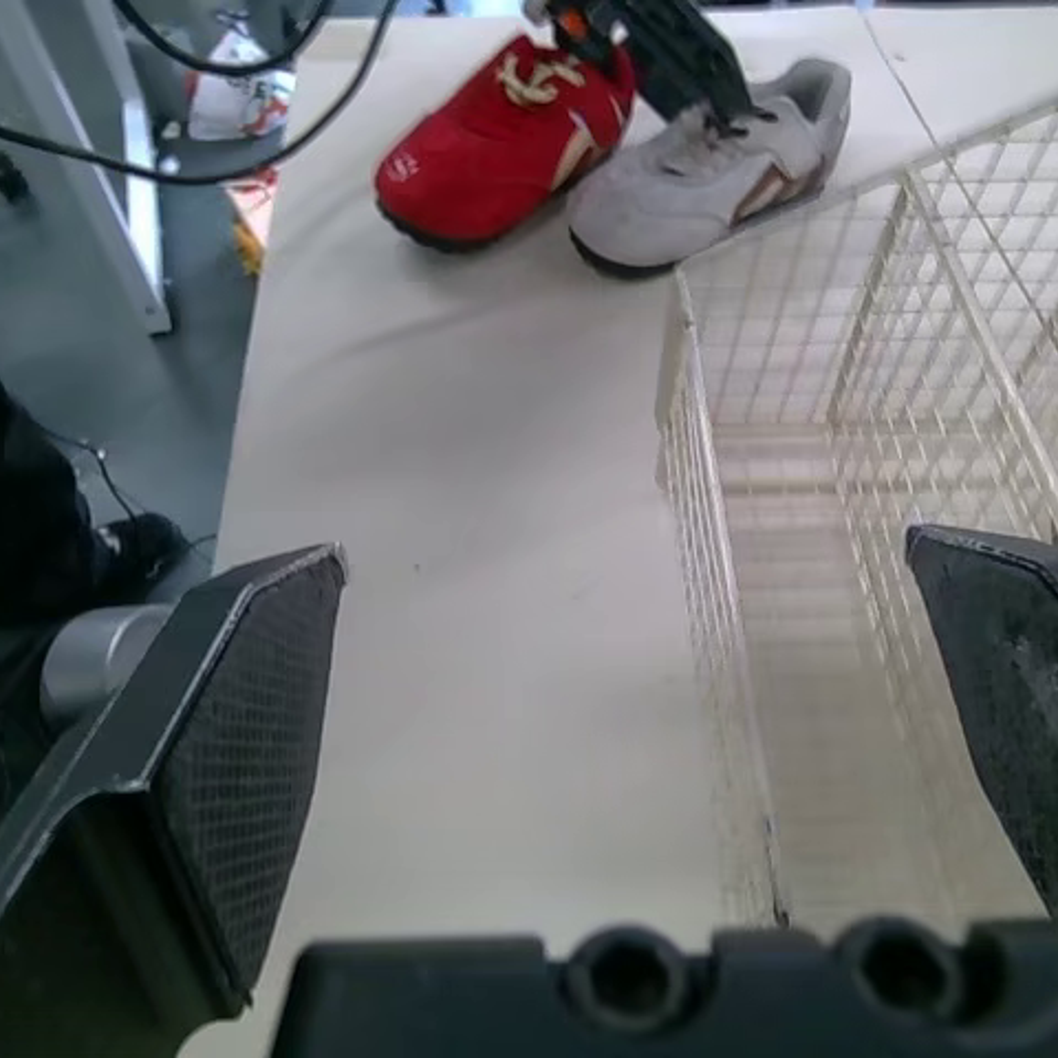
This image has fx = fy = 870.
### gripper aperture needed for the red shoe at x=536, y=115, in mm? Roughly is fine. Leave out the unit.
70

